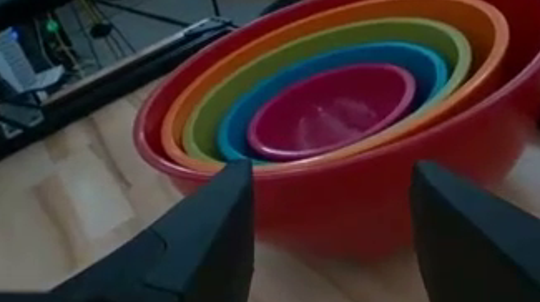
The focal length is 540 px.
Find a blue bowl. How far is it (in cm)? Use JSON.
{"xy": [407, 55], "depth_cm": 34.8}
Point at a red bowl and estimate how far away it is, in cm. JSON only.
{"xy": [353, 100], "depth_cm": 36.5}
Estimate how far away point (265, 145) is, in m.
0.340
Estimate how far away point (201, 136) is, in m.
0.350
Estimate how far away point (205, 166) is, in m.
0.289
